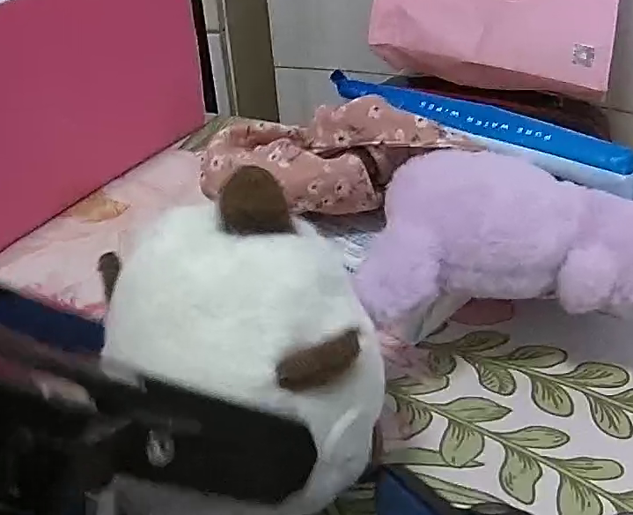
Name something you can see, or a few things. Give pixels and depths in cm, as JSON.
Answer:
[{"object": "floral cloth", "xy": [306, 157], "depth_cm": 21.6}]

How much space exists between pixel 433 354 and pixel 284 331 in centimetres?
10.0

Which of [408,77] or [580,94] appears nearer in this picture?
[580,94]

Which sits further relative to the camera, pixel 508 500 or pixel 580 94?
pixel 580 94

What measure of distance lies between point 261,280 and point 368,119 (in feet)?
0.349

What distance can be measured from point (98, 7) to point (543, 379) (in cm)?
25.7

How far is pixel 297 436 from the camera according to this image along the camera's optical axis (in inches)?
4.73

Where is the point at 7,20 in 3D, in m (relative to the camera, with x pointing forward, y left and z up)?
(0.248, 0.128, 0.106)

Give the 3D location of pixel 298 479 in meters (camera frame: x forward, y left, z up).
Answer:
(0.122, 0.003, -0.043)

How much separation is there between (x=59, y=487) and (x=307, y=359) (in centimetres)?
5.6

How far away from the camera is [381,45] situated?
820 millimetres

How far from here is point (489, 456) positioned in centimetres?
17.0

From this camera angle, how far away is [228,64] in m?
1.252

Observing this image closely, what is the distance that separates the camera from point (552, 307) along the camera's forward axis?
0.227 metres

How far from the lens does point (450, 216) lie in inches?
6.99

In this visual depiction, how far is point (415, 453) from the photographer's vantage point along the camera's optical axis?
17.3 centimetres

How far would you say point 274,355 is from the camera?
4.67 inches

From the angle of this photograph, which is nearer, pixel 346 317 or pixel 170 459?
pixel 170 459
